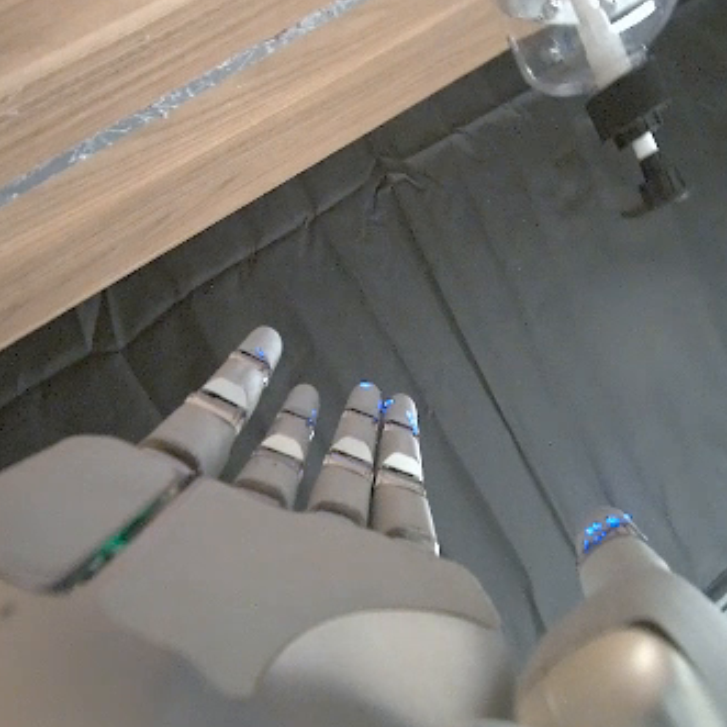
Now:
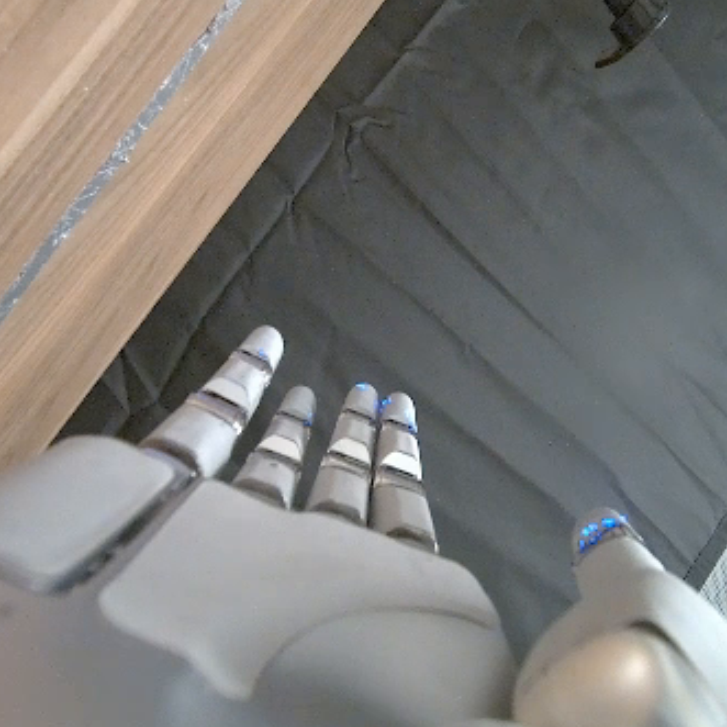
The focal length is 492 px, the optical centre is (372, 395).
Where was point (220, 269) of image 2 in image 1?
[225, 252]
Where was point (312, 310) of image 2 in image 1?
[297, 324]
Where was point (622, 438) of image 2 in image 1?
[549, 551]
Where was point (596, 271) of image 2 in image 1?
[567, 388]
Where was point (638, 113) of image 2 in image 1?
[642, 264]
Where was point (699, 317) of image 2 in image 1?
[648, 465]
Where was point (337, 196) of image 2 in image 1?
[354, 230]
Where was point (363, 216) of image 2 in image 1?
[372, 257]
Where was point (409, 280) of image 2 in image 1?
[396, 330]
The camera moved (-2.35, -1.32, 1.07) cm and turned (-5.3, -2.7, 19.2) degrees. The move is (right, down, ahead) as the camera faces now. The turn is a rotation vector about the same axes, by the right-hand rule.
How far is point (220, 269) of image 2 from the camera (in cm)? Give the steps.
Match in image 1: (225, 252)
Lens distortion: small, but non-square pixels can throw off triangulation
Depth by eye ≈ 58.5 cm
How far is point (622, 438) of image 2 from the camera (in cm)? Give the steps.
Match in image 1: (549, 551)
Lens distortion: small, but non-square pixels can throw off triangulation
Depth by eye ≈ 71.2 cm
